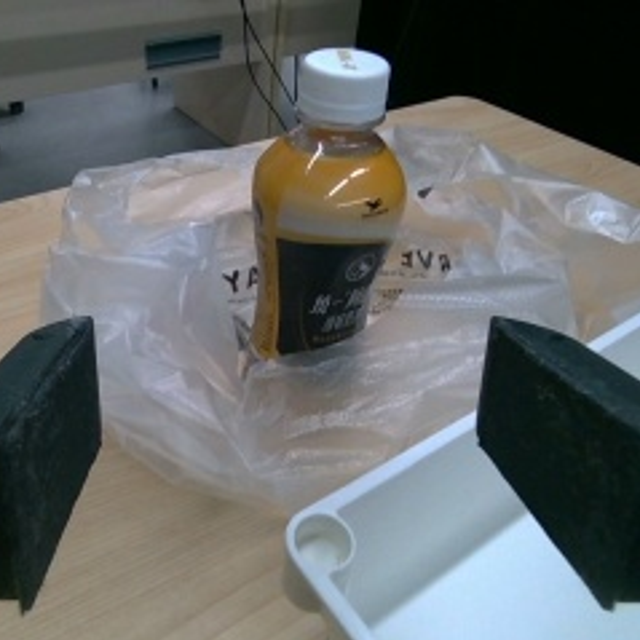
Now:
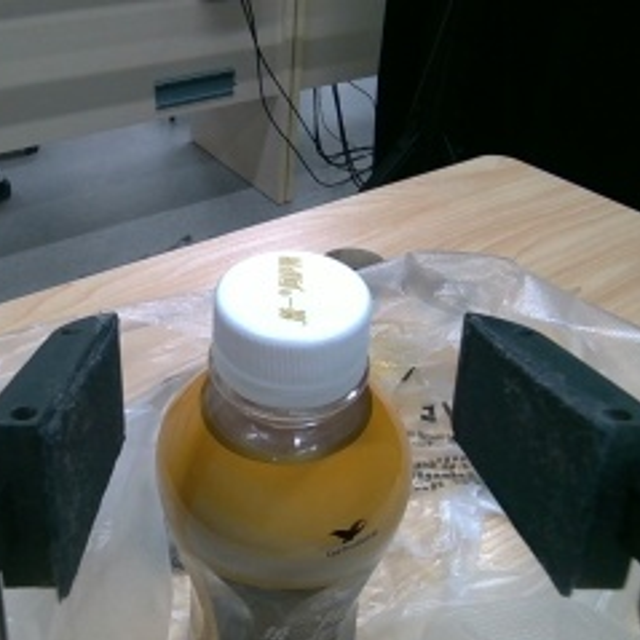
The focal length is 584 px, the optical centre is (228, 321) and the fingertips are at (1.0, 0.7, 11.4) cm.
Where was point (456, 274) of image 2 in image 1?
[430, 141]
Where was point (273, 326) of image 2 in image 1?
[339, 70]
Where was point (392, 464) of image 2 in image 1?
[396, 175]
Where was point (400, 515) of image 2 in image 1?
[400, 209]
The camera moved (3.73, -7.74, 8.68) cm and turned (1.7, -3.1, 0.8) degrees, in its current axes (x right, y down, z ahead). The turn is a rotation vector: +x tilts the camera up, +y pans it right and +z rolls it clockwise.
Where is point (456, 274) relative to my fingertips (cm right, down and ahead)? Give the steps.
Same point in image 1: (430, 141)
Lens distortion: small
Without the rotation = (430, 141) rotated by (-1.7, 3.1, -0.8) degrees = (462, 153)
Shift in y = 153 - 274 = -121 px
Pixels from centre = 153 - 321 = -168 px
Depth = (focal length * move down - pixels from centre * move ahead) / shift = (584 * (-7.74) - (-168) * 8.68) / (-121) = (-4520.16 - (-1458.24)) / (-121) = -3061.92 / (-121) = 25.3 cm
Right of the camera = (x - centre x) * depth / focal length = (456 - 228) * 25.3 / 584 = 9.9 cm
Down from the camera = (y - centre y) * depth / focal length = (274 - 321) * 25.3 / 584 = -2.0 cm
From the fingertips = (right, down, depth) - fingertips = (9.9, -2.0, 25.3) - (1.0, 0.7, 11.4) = (8.9, -2.7, 13.9) cm
Between the fingers? no
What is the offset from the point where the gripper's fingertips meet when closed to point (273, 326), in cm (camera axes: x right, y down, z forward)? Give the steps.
Same point in image 1: (339, 70)
Lens distortion: small
Without the rotation = (339, 70) rotated by (-1.7, 3.1, -0.8) degrees = (367, 86)
Shift in y = 86 - 326 = -240 px
Pixels from centre = 86 - 321 = -235 px
Depth = (focal length * move down - pixels from centre * move ahead) / shift = (584 * (-7.74) - (-235) * 8.68) / (-240) = (-4520.16 - (-2039.8)) / (-240) = -2480.36 / (-240) = 10.3 cm
Right of the camera = (x - centre x) * depth / focal length = (273 - 228) * 10.3 / 584 = 0.8 cm
Down from the camera = (y - centre y) * depth / focal length = (326 - 321) * 10.3 / 584 = 0.1 cm
From the fingertips = (right, down, depth) - fingertips = (0.8, 0.1, 10.3) - (1.0, 0.7, 11.4) = (-0.2, -0.6, -1.1) cm
Between the fingers? yes
